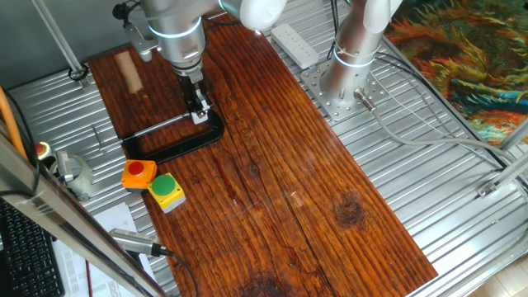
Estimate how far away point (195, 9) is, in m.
0.696
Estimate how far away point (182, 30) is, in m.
0.704
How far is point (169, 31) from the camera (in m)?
0.699
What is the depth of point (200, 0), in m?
0.674
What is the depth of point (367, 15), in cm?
93.7
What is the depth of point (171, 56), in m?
0.759
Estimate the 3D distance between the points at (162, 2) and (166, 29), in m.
0.061
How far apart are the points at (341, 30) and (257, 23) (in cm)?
46.1
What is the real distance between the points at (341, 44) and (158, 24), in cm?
57.0
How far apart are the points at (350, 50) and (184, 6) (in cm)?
55.5
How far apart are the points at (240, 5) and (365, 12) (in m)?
0.421
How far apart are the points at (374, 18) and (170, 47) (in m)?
0.518
